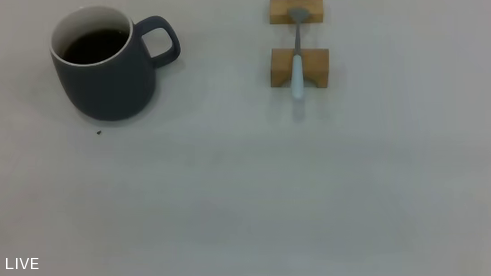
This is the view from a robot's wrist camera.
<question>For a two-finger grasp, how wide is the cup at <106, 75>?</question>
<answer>10.7cm</answer>
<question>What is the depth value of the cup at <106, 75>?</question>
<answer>52.5cm</answer>
